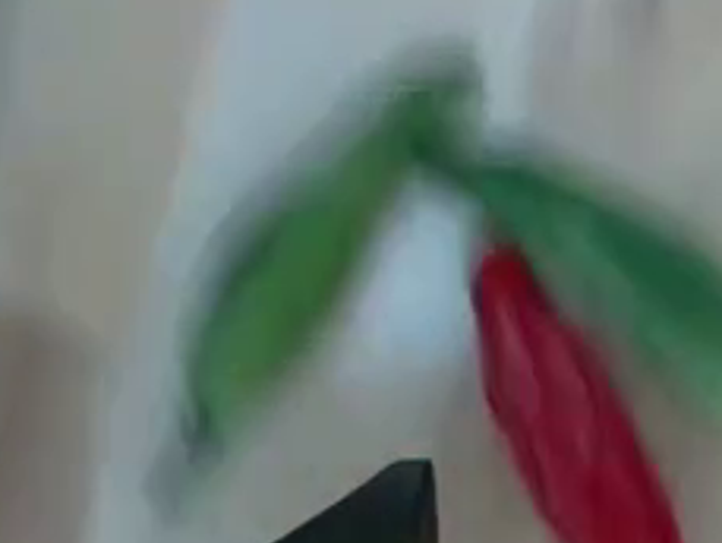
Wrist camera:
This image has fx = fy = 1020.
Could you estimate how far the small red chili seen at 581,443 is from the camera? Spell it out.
Twelve centimetres
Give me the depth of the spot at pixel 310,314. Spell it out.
Fourteen centimetres
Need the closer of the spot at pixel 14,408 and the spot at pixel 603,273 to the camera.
The spot at pixel 603,273
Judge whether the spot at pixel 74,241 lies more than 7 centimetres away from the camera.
Yes
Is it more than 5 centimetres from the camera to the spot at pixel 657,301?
Yes
